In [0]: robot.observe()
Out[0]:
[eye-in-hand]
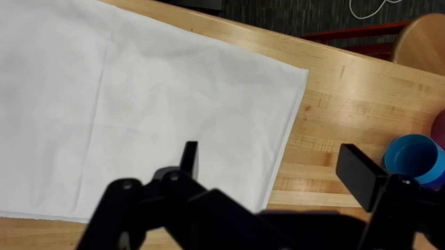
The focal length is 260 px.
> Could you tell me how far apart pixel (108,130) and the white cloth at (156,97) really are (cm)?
Roughly 8.2 centimeters
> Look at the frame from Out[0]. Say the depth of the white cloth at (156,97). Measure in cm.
Roughly 36.8 centimeters
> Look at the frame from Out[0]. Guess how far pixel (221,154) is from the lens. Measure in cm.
Roughly 40.7 centimeters
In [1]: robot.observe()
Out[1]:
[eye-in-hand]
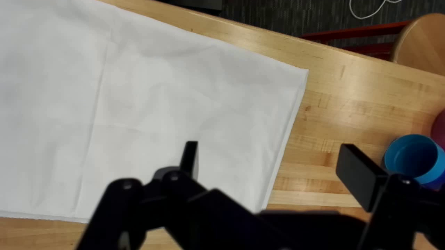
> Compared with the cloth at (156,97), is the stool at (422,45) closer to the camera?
No
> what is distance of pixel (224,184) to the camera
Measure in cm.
Roughly 41.6 centimeters
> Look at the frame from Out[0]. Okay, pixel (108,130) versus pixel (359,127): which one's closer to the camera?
Pixel (108,130)
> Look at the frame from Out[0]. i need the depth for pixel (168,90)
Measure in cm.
Roughly 37.1 centimeters
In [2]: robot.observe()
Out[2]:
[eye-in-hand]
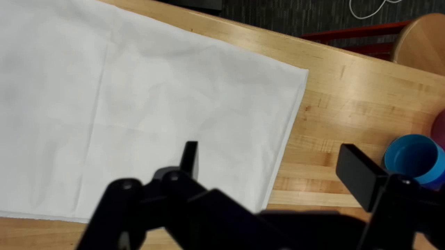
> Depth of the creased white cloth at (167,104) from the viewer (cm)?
Roughly 37.4 centimeters
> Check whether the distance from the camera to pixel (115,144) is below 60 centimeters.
Yes
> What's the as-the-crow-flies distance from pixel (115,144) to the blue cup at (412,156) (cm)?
Roughly 57.0 centimeters
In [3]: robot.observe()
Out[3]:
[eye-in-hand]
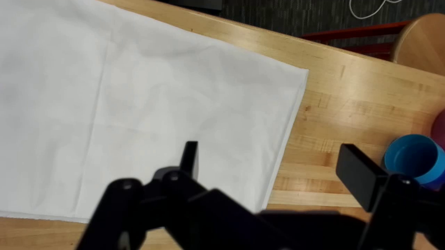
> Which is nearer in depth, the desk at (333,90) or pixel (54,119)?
Pixel (54,119)
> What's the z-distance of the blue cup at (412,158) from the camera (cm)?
Roughly 52.7 centimeters
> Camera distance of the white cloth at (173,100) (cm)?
Roughly 37.6 centimeters
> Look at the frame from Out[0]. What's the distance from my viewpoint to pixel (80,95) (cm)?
Roughly 34.1 centimeters
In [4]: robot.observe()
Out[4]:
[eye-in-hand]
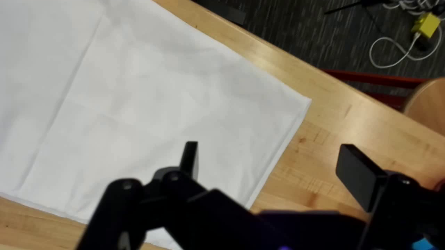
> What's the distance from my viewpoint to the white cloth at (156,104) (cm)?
Roughly 34.2 centimeters
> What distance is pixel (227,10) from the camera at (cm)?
Roughly 120.7 centimeters
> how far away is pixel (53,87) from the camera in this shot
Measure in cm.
Roughly 31.0 centimeters
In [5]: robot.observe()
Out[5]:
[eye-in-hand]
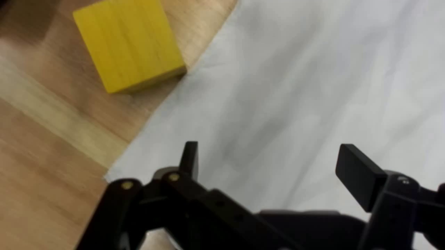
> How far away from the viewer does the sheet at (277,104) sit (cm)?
Roughly 20.9 centimeters
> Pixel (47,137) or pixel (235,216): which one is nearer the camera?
Pixel (235,216)
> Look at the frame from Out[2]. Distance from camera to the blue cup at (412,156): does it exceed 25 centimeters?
Yes
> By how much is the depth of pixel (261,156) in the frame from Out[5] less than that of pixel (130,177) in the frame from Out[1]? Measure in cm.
16.9 centimeters
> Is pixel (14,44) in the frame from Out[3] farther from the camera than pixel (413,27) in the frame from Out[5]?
Yes
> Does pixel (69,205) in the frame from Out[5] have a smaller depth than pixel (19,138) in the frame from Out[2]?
Yes
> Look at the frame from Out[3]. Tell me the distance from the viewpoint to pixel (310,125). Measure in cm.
Roughly 45.3 centimeters
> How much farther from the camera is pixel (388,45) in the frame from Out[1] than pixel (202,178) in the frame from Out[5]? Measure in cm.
96.5 centimeters
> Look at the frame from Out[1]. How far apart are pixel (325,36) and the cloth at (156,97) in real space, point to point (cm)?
Roughly 118.8 centimeters
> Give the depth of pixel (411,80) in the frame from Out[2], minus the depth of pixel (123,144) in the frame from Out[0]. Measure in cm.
14.2 centimeters
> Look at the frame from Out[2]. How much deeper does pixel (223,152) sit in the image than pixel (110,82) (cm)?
Roughly 6.0 centimeters
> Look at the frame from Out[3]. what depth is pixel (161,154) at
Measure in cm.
Roughly 38.6 centimeters
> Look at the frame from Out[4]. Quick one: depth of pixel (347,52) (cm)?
Roughly 151.5 centimeters
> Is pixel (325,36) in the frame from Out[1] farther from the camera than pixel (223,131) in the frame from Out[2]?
Yes
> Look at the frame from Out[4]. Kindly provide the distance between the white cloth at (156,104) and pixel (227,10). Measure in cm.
Roughly 101.3 centimeters
